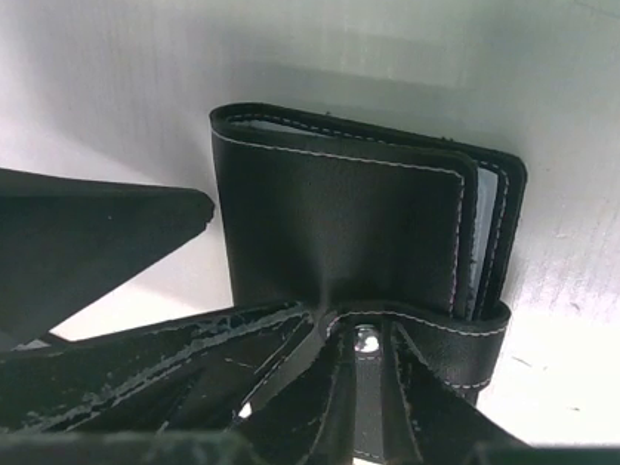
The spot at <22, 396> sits 9 centimeters from the camera.
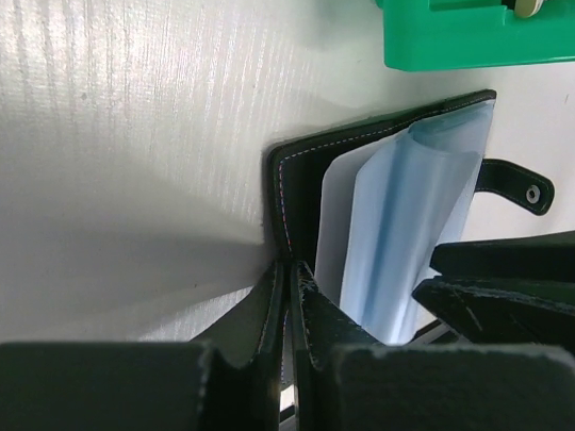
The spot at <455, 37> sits 10 centimeters from the camera.
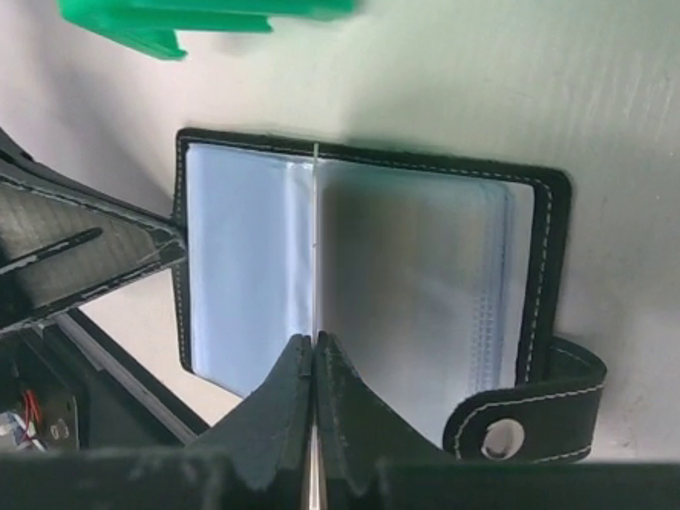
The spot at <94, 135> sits 30 centimeters from the camera.
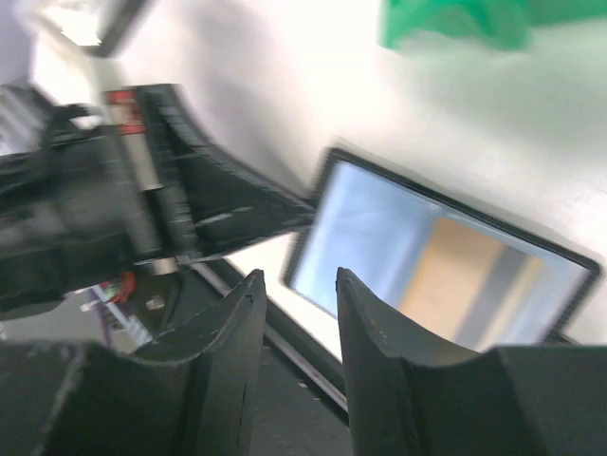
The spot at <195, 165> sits 21 centimeters from the camera.
